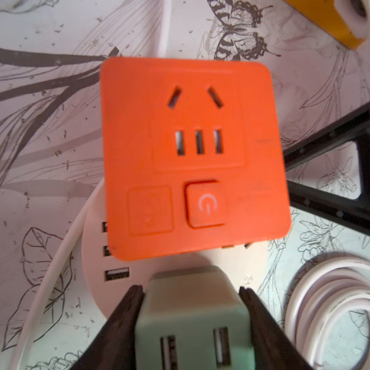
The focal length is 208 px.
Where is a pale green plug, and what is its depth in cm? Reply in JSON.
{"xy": [188, 313], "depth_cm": 6.8}
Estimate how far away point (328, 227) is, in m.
0.173
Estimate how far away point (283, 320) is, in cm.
15.6
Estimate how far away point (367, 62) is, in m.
0.204
